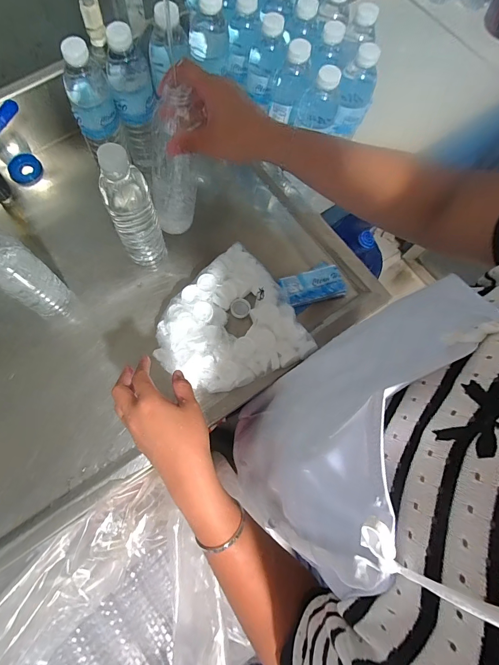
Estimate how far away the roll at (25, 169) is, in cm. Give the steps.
Opposite edges: (7, 170), (44, 170)
Real size ≈ 6.9 cm
Size in pixels = 44 − 7 = 37 px
Focal length ≈ 320 px
Depth = focal length × real size ÷ size in pixels = 320 × 6.9 ÷ 37 = 59.7 cm
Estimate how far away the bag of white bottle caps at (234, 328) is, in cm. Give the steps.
Opposite edges: (164, 369), (277, 282)
Real size ≈ 22.2 cm
Size in pixels = √((277 − 164)² + (369 − 282)²) = 143 px
Depth = focal length × real size ÷ size in pixels = 320 × 22.2 ÷ 143 = 49.7 cm
